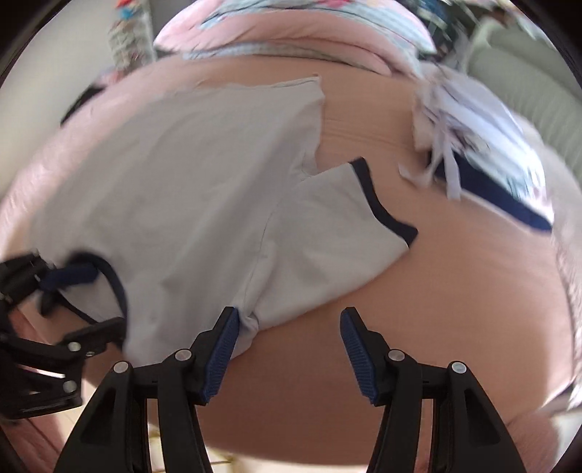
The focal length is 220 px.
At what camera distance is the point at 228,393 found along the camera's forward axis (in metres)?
0.145

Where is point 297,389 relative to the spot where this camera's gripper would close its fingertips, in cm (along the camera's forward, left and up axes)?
(1.9, -0.4, -6.6)

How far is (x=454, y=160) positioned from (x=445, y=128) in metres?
0.040

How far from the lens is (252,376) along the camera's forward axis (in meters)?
0.153

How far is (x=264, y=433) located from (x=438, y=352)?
15.9 cm

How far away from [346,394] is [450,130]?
289 millimetres

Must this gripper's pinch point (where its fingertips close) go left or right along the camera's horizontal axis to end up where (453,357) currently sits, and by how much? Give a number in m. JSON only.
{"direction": "right", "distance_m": 0.147}

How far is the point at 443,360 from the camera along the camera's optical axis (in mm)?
148

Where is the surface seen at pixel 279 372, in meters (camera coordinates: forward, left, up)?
(0.155, 0.008, -0.091)

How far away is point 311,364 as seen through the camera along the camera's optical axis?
15.7 centimetres

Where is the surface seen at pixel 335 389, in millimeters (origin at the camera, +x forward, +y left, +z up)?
(147, -34, -104)

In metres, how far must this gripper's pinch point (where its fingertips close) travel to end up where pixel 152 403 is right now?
0.147

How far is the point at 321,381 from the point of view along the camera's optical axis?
151mm

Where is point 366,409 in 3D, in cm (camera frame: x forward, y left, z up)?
(13.8, -5.9, -12.2)

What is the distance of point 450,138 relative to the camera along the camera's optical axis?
179 mm

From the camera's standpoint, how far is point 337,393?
0.146 meters

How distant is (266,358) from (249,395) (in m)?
0.033

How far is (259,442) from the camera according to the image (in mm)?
126

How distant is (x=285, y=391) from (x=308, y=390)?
0.017m

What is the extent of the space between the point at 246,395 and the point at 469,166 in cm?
31.3

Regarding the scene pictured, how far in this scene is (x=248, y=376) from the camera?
0.153 metres
